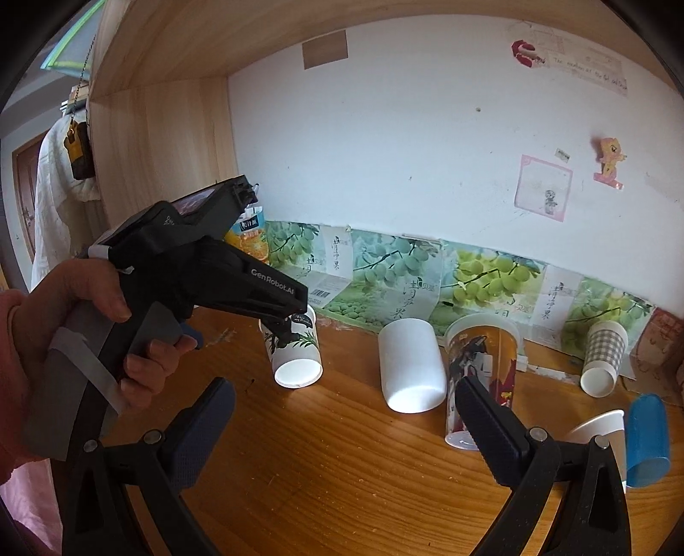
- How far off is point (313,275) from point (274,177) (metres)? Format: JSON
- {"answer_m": 0.205}
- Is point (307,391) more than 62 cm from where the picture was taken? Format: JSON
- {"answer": false}
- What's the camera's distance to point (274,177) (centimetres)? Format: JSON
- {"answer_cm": 44.7}
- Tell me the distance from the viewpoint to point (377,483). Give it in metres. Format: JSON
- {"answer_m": 0.189}
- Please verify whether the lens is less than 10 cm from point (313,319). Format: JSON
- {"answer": false}
